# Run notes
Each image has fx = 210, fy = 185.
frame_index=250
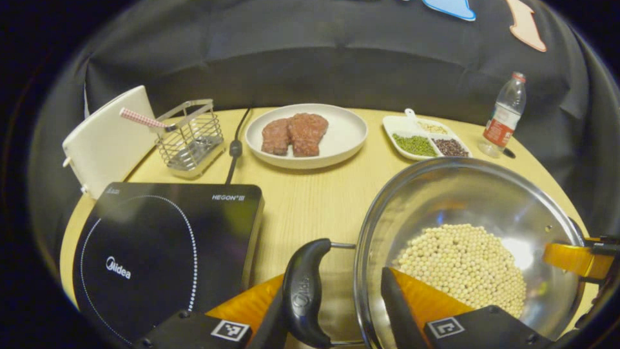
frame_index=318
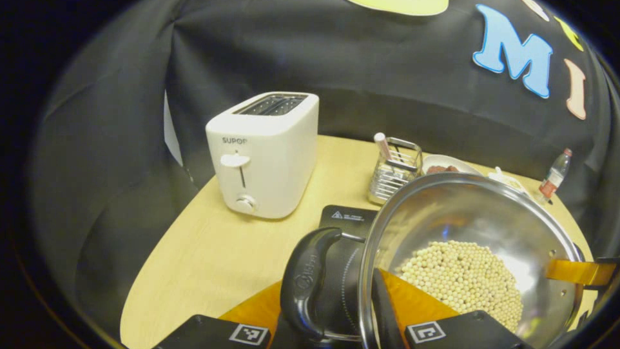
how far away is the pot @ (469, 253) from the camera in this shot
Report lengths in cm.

16.7 cm

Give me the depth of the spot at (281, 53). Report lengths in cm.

42.9 cm

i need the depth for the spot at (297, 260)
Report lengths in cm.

10.7 cm

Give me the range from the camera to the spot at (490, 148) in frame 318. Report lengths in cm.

45.3 cm

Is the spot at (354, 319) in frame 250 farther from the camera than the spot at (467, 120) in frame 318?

no

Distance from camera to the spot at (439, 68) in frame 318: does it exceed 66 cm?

no

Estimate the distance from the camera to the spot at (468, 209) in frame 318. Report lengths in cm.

18.4 cm

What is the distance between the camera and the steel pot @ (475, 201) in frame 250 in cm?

18.3 cm

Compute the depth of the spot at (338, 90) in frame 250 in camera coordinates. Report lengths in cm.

46.0 cm

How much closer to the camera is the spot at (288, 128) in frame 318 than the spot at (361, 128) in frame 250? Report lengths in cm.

11.9 cm

